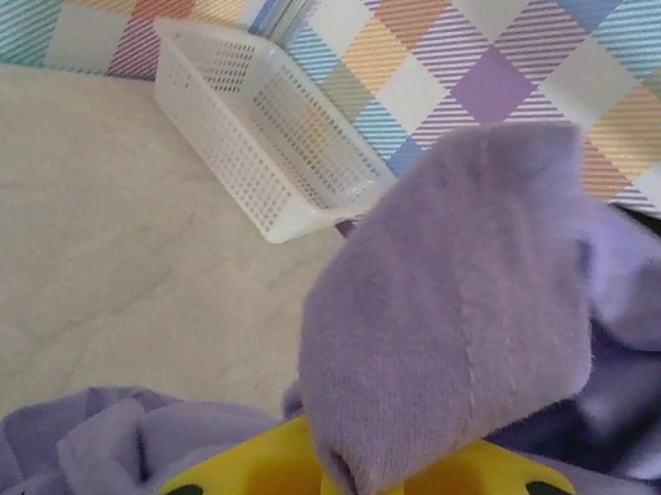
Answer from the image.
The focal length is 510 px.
the white perforated basket width: 35 cm
sensor-to-white perforated basket distance: 82 cm
measured distance the cloth located at 495,305 to the white perforated basket located at 297,167: 76 cm
viewer distance to the cloth located at 495,305: 7 cm
